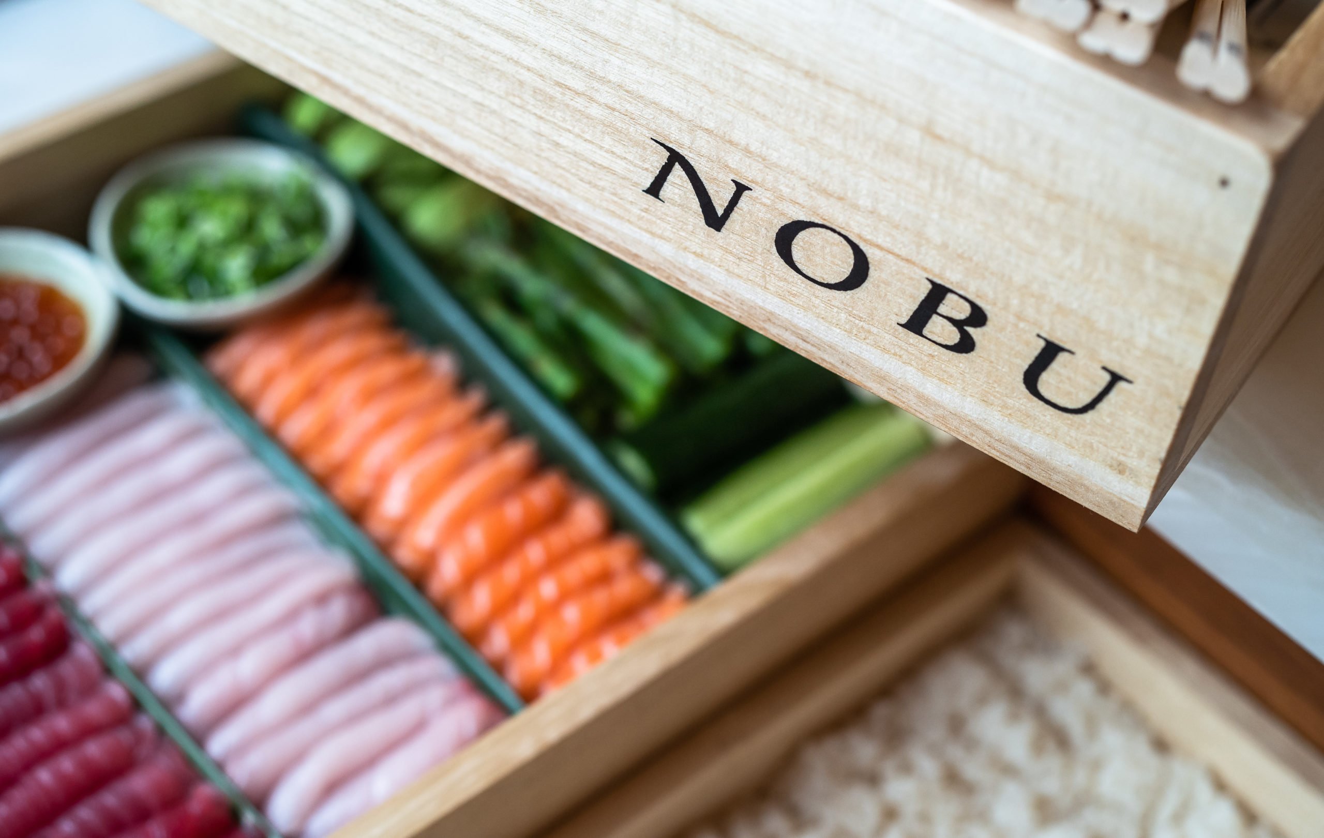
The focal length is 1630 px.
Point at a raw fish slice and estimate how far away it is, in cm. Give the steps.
Pixel: (331, 719)
Edges: (230, 777), (442, 658)
Size in pixels = √((442 − 230)² + (777 − 658)²) = 243 px
Physical size ≈ 6.4 cm
Distance = focal length × physical size / size in pixels = 1630 × 6.4 / 243 = 42.9 cm
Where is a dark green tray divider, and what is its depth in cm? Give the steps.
Pixel: (495, 368)
Edges: (249, 106), (706, 587)
Size in pixels = √((706 − 249)² + (587 − 106)²) = 663 px
Physical size ≈ 19.3 cm
Distance = focal length × physical size / size in pixels = 1630 × 19.3 / 663 = 47.4 cm
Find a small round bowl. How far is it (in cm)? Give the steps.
Pixel: (217, 163)
Edges: (88, 237), (352, 218)
Size in pixels = √((352 − 88)² + (237 − 218)²) = 265 px
Physical size ≈ 8.2 cm
Distance = focal length × physical size / size in pixels = 1630 × 8.2 / 265 = 50.4 cm
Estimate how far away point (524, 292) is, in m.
0.49
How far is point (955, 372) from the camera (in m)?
0.31
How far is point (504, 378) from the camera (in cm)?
47.0
